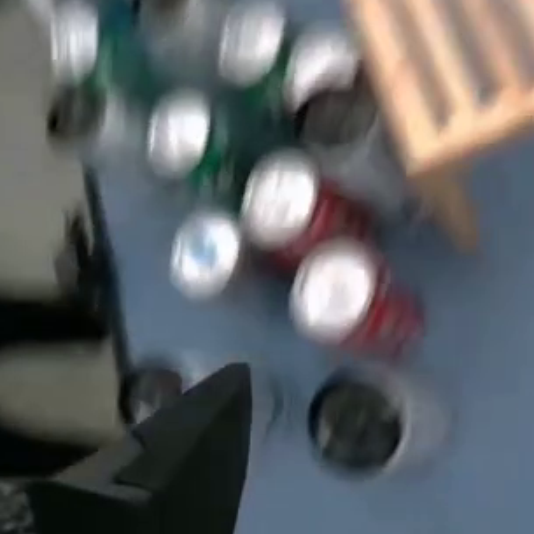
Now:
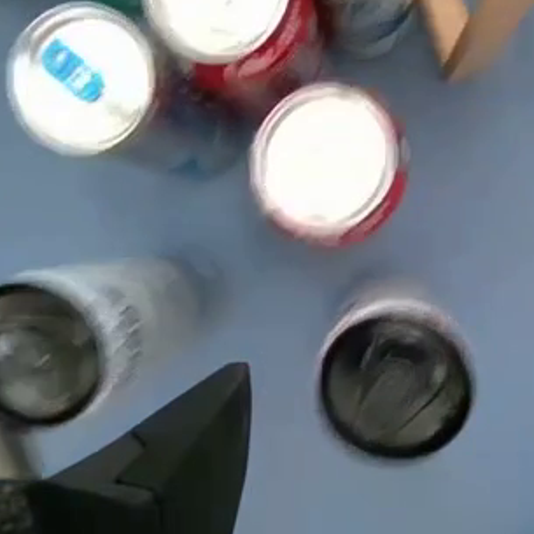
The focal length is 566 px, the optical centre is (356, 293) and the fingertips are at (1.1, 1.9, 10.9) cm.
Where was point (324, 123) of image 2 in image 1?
[334, 270]
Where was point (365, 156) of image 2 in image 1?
[356, 286]
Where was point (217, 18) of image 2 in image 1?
[280, 217]
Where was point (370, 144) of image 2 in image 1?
[359, 279]
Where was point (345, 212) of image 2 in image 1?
[345, 324]
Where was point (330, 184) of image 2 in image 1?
[336, 306]
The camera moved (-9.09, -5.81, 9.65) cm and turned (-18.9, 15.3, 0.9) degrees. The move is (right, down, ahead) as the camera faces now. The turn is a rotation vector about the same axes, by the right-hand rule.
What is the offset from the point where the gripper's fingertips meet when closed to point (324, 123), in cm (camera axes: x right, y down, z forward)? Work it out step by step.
Same point in image 1: (334, 270)
Lens distortion: small
Without the rotation = (334, 270) rotated by (18.9, -15.3, -0.9) degrees = (166, 67)
Shift in x = 166 − 324 = -158 px
Pixels from centre = 166 − 356 = -190 px
Depth = (focal length × move right − pixels from centre × move ahead) / shift = (566 × (-9.09) − (-190) × 9.65) / (-158) = (-5144.94 − (-1833.5)) / (-158) = -3311.44 / (-158) = 21.0 cm
Right of the camera = (x − centre x) × depth / focal length = (324 − 356) × 21.0 / 566 = -1.2 cm
Down from the camera = (y − centre y) × depth / focal length = (123 − 293) × 21.0 / 566 = -6.3 cm
Offset = (right, down, depth) − fingertips = (-1.2, -6.3, 21.0) − (1.1, 1.9, 10.9) = (-2.3, -8.2, 10.1) cm
Is that point where the fingertips would close? no
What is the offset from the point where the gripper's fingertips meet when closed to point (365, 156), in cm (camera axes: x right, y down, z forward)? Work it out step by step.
Same point in image 1: (356, 286)
Lens distortion: small
Without the rotation = (356, 286) rotated by (18.9, -15.3, -0.9) degrees = (193, 87)
Shift in x = 193 − 365 = -172 px
Pixels from centre = 193 − 356 = -163 px
Depth = (focal length × move right − pixels from centre × move ahead) / shift = (566 × (-9.09) − (-163) × 9.65) / (-172) = (-5144.94 − (-1572.95)) / (-172) = -3571.99 / (-172) = 20.8 cm
Right of the camera = (x − centre x) × depth / focal length = (365 − 356) × 20.8 / 566 = 0.3 cm
Down from the camera = (y − centre y) × depth / focal length = (156 − 293) × 20.8 / 566 = -5.0 cm
Offset = (right, down, depth) − fingertips = (0.3, -5.0, 20.8) − (1.1, 1.9, 10.9) = (-0.8, -6.9, 9.9) cm
Is that point where the fingertips would close? no
